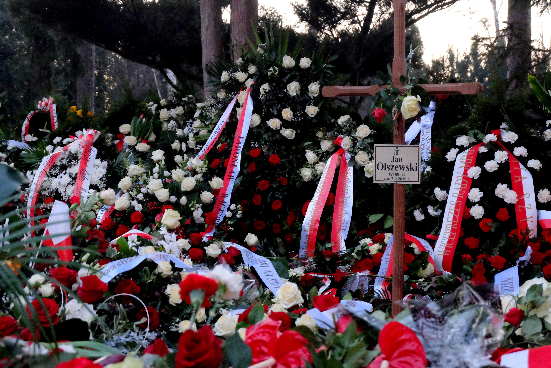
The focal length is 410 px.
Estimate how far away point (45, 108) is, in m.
3.152
